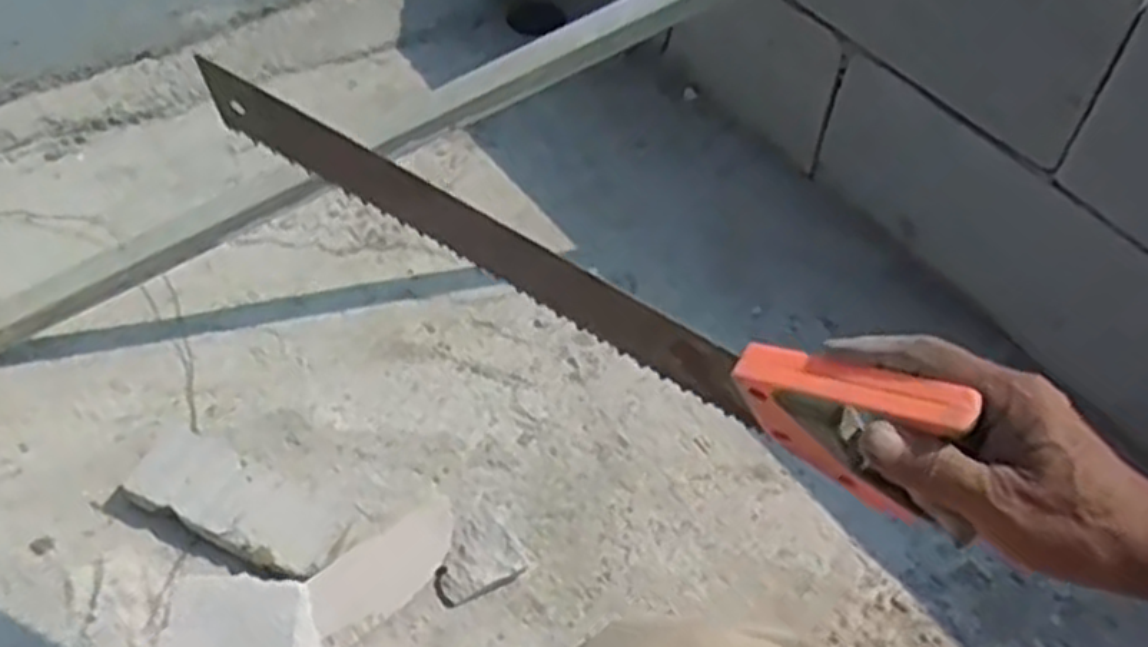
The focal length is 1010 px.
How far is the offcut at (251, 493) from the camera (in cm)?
90.5
